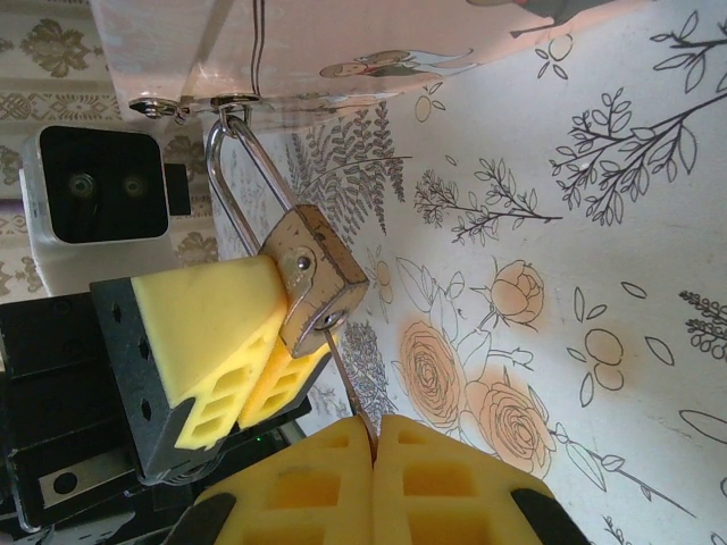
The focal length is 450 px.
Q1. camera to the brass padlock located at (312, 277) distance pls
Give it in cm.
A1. roughly 10.1 cm

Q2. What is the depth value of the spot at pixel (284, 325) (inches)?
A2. roughly 4.3 in

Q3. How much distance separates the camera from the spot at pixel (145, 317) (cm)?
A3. roughly 11.0 cm

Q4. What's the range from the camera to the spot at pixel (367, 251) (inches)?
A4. roughly 7.5 in

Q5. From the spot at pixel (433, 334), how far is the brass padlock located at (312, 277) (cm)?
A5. roughly 6.6 cm

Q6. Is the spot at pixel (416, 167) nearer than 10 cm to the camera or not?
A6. no

